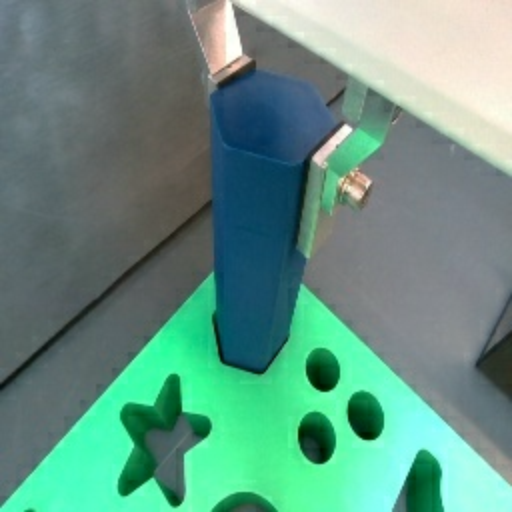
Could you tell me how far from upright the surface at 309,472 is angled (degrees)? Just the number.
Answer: 87
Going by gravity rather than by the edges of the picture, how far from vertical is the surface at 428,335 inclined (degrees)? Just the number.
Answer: 90
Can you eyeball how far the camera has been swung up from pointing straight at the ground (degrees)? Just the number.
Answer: 36
